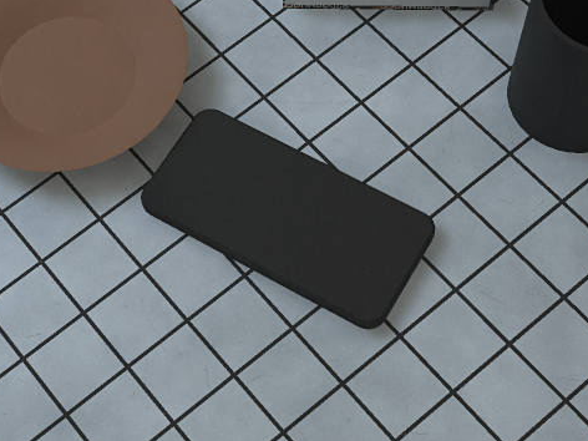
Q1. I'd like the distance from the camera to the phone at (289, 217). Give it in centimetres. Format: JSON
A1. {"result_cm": 60.5}

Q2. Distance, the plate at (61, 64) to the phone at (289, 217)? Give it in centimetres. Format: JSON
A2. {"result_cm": 16.6}

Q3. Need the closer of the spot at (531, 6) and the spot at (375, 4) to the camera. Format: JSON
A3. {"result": "spot at (531, 6)"}

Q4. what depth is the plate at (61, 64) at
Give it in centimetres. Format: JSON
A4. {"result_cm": 65.5}

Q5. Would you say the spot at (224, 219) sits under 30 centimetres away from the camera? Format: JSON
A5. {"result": false}

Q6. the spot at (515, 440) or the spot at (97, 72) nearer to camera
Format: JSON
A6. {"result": "spot at (515, 440)"}

